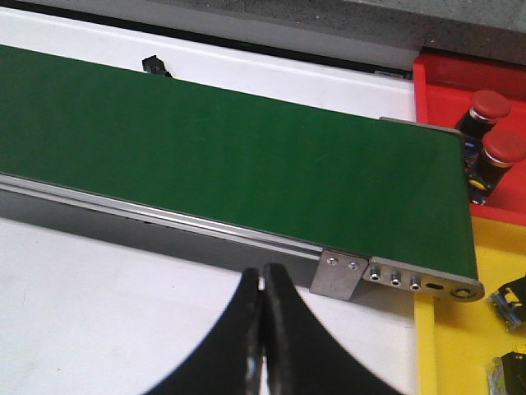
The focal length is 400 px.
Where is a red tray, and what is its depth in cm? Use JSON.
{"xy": [446, 78], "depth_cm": 51.8}
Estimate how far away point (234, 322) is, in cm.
8.3
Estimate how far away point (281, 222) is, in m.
0.30
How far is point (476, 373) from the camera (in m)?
0.31
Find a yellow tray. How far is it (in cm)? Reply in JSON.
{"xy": [461, 335], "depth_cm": 32.6}
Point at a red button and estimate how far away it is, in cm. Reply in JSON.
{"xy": [490, 104], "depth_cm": 39.0}
